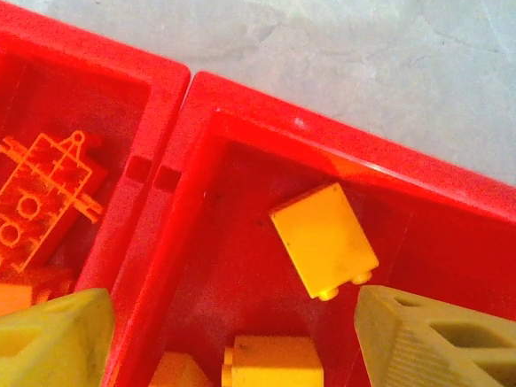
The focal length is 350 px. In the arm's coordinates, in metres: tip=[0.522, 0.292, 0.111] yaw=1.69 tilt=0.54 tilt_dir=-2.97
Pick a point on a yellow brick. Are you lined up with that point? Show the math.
Yellow brick: pixel (323, 239)
Where the gripper would land: (237, 257)
Gap right in the picture ≈ 0.036 m
Gap up in the picture ≈ 0.012 m
Picture right, in the arm's axes = (cos(yaw), sin(yaw)) = (cos(1.69), sin(1.69)) = (-0.119, 0.993)
Picture up, in the arm's axes = (-sin(yaw), cos(yaw)) = (-0.993, -0.119)
Move = gap right × picture right + gap up × picture up = 0.036 × (-0.119, 0.993) + 0.012 × (-0.993, -0.119) = (-0.016, 0.034) m
New position = tip + move = (0.522, 0.292) + (-0.016, 0.034) = (0.506, 0.326) m
Length of the move = √((-0.016)² + 0.034²) = 0.038 m
Lined up (within 0.02 m)? 0.038 ≥ 0.02, so no
